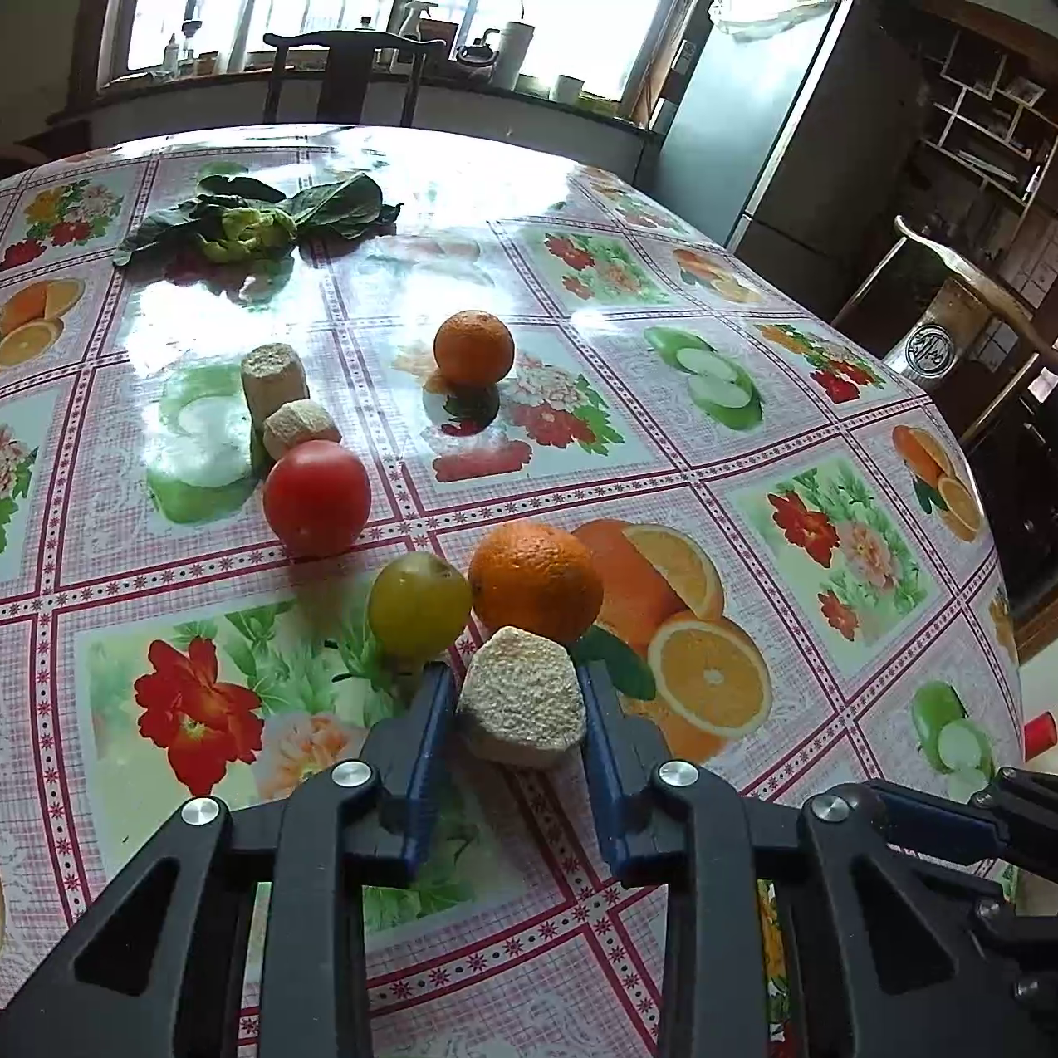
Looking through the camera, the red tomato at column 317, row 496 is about 13.0 cm away.
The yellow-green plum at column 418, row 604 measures 2.8 cm across.
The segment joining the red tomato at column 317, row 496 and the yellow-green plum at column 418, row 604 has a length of 4.2 cm.
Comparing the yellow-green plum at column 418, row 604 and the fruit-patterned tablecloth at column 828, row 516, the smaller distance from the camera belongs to the yellow-green plum.
